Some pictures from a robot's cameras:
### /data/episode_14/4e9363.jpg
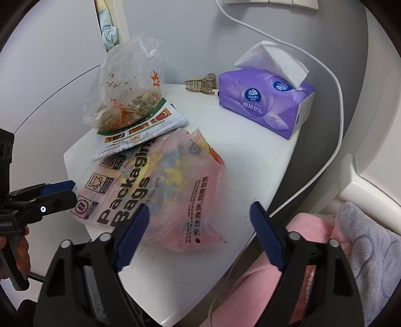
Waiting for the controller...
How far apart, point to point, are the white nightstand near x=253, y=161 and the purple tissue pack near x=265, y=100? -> 0.084 m
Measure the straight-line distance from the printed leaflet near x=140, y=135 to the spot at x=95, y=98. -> 0.135 m
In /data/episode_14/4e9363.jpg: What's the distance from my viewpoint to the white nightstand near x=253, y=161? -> 0.170 m
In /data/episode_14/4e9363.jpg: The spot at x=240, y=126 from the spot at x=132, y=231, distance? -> 0.193 m
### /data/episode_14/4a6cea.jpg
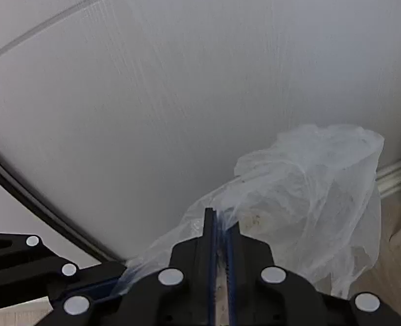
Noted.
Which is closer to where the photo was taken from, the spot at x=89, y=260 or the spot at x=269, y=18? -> the spot at x=269, y=18
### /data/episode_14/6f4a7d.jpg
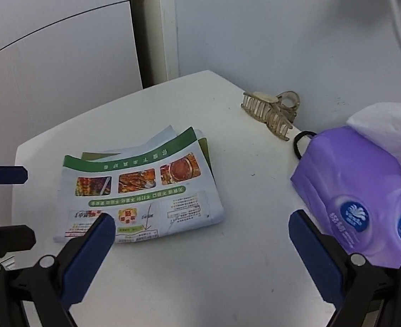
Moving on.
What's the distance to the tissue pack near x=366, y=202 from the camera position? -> 0.112 m
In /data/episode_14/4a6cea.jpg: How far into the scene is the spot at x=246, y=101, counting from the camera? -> 0.412 m
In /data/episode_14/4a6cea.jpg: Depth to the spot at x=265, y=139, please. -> 0.480 m
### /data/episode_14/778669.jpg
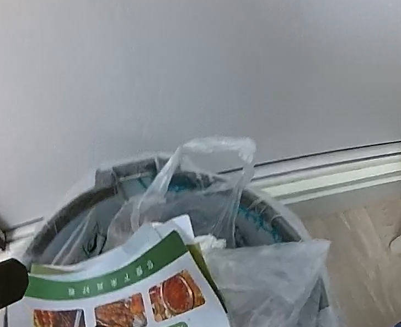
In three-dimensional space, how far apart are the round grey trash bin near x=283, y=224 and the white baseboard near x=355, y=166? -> 0.379 m
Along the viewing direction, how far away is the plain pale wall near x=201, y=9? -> 0.319 m
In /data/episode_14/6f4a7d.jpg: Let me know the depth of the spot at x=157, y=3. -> 0.331 m
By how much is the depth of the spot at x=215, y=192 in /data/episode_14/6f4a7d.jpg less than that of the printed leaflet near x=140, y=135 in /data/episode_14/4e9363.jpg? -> 0.038 m
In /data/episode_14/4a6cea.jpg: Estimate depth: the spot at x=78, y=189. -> 0.482 m
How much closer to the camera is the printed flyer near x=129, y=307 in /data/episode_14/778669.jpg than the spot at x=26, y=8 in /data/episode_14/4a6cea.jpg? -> 0.054 m
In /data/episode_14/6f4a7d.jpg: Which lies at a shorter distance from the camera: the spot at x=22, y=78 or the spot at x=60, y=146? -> the spot at x=60, y=146
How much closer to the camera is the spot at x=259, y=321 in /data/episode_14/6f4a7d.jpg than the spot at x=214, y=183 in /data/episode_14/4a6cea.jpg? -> 0.421 m
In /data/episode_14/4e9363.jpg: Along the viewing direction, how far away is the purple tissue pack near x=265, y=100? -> 0.176 m
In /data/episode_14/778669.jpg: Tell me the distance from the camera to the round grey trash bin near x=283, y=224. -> 0.236 m
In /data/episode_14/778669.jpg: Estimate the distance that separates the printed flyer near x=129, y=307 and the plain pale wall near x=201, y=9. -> 0.277 m
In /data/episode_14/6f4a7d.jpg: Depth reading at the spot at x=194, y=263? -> 0.150 m
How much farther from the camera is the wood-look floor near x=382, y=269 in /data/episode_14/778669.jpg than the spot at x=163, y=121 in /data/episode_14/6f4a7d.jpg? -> 0.248 m
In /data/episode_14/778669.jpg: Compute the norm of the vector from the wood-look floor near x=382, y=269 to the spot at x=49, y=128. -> 0.569 m
